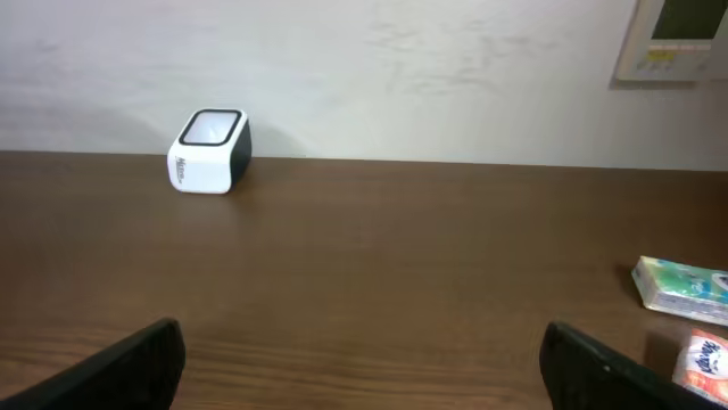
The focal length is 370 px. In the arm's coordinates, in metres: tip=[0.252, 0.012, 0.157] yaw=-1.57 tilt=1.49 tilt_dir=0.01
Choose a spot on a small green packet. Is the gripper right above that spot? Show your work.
Small green packet: at (684, 290)
Where the gripper would land: below the image
Gap right in the image ≈ 0.275 m
Gap up in the image ≈ 0.176 m
Image right, in the arm's axes = (cos(yaw), sin(yaw)) = (cos(-1.57), sin(-1.57)) = (0.001, -1.000)
Image up, in the arm's axes = (-sin(yaw), cos(yaw)) = (1.000, 0.001)
Move = gap right × image right + gap up × image up = 0.275 × (0.001, -1.000) + 0.176 × (1.000, 0.001) = (0.176, -0.275) m
Target = tip + move = (0.252, 0.012) + (0.176, -0.275) = (0.428, -0.263) m
Distance to move = √(0.176² + (-0.275)²) = 0.326 m
Lined up (within 0.02 m)? 0.326 ≥ 0.02, so no
